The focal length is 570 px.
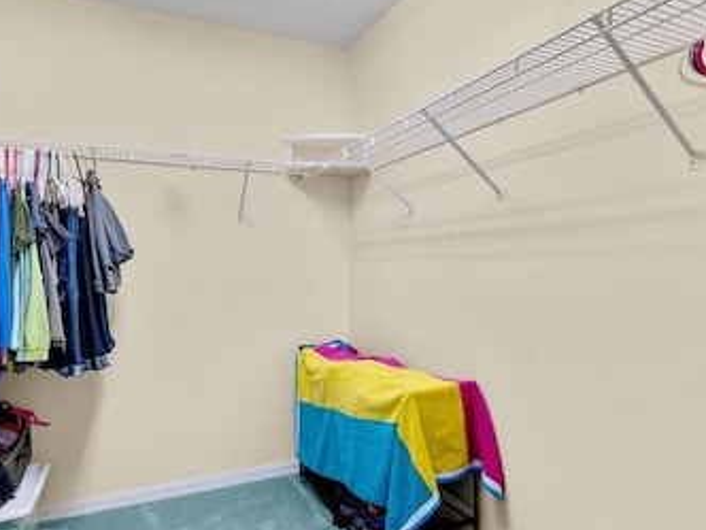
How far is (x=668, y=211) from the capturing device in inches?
55.5

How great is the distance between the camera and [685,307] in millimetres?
1372

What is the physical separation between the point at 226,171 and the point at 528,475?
2275 mm

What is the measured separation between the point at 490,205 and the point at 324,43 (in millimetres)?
1887

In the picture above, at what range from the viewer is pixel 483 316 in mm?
2203

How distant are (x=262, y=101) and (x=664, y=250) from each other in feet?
8.43

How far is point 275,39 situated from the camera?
11.3 ft

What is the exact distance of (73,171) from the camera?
10.1ft

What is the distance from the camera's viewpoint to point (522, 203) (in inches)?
78.0

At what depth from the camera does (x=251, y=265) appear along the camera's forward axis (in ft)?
11.2

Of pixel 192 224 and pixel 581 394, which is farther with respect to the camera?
pixel 192 224

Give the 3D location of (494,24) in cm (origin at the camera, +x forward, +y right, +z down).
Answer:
(214, 56, -94)

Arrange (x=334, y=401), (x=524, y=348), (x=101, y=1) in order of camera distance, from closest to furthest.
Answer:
(x=524, y=348) < (x=334, y=401) < (x=101, y=1)

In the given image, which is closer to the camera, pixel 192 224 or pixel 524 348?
pixel 524 348

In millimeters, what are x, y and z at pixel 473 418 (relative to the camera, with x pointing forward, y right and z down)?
(2227, 480, 596)

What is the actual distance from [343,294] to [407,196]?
3.17 feet

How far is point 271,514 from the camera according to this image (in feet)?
9.67

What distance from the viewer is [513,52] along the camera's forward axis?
2017 mm

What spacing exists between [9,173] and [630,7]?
8.57 ft

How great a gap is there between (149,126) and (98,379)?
52.3 inches

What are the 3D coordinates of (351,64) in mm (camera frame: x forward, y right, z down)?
(3560, 12, -1246)

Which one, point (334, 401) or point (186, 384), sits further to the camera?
point (186, 384)

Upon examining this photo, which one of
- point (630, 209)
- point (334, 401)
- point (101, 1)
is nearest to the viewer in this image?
point (630, 209)
